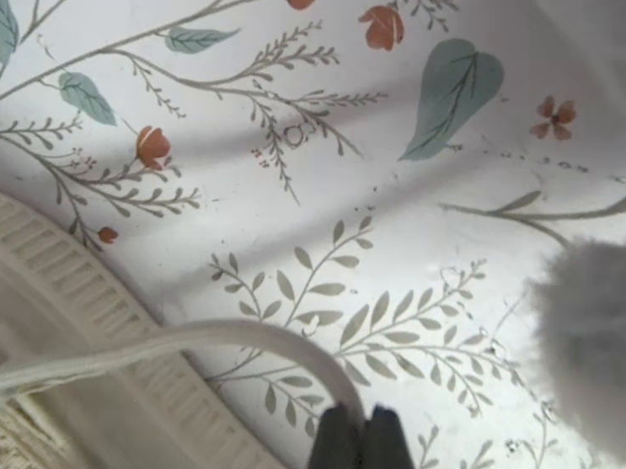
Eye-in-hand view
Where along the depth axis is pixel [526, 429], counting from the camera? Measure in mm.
156

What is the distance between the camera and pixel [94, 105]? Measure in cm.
17.8

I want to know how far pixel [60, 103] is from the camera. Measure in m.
0.182

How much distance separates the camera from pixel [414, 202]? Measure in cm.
15.2

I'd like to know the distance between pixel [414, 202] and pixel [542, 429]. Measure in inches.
2.5

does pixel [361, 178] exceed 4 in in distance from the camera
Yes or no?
yes

